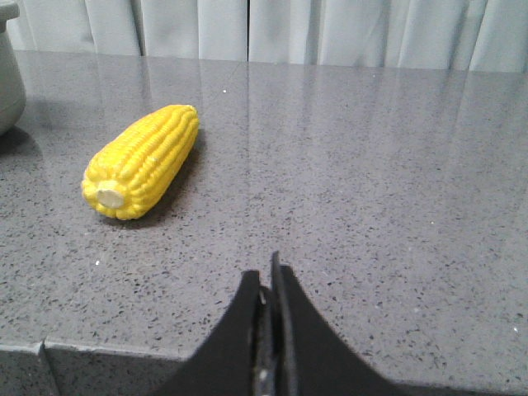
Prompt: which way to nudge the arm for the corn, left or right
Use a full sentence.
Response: With the gripper as reference, the corn sits to the left.

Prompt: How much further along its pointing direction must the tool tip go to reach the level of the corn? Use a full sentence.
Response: The fingertips would draw even with the corn after a forward move of 0.145 meters.

